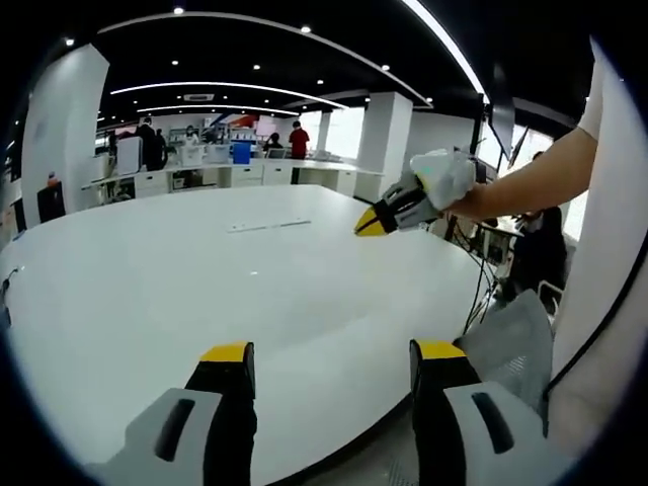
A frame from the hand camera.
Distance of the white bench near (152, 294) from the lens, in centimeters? Approximately 28.9 cm.
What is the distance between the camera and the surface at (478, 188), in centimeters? Approximately 24.7 cm.
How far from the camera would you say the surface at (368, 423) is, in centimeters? Approximately 17.8 cm.
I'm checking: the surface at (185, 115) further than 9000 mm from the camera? No.
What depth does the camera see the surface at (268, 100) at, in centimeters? Approximately 554.2 cm.
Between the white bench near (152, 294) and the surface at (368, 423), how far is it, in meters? Approximately 0.409 m.
